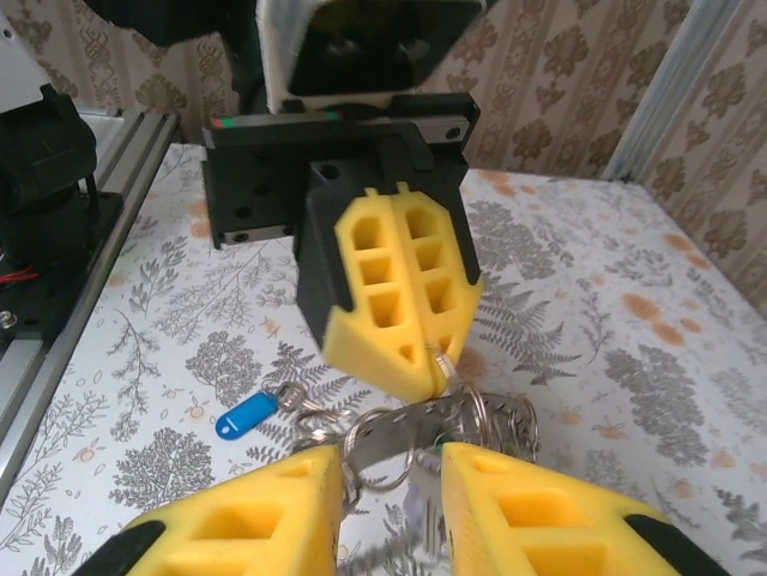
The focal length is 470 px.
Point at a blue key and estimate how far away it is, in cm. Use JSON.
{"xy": [259, 407], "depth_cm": 34.8}
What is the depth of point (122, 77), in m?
0.625
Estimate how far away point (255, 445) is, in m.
0.333
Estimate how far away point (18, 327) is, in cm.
36.2
